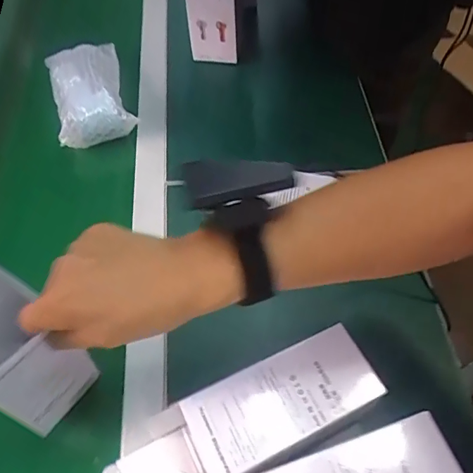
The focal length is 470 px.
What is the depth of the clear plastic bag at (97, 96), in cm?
64.3
